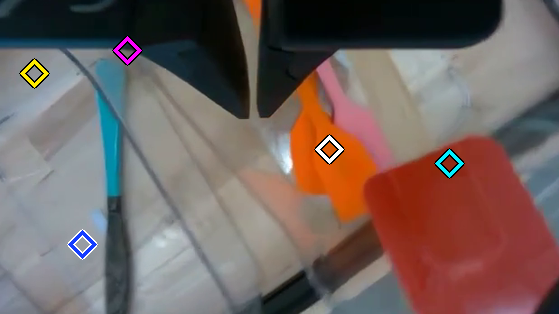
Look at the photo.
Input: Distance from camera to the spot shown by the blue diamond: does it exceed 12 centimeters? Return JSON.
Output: {"value": true}
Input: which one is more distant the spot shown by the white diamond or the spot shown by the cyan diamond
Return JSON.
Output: {"value": "spot shown by the white diamond"}
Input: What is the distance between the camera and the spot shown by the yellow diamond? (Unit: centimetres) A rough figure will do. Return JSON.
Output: {"value_cm": 22}
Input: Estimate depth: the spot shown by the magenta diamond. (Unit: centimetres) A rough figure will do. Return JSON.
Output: {"value_cm": 22}
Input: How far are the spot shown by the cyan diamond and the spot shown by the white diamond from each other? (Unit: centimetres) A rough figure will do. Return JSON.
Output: {"value_cm": 10}
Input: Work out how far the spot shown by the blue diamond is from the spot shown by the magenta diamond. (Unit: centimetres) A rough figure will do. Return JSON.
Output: {"value_cm": 16}
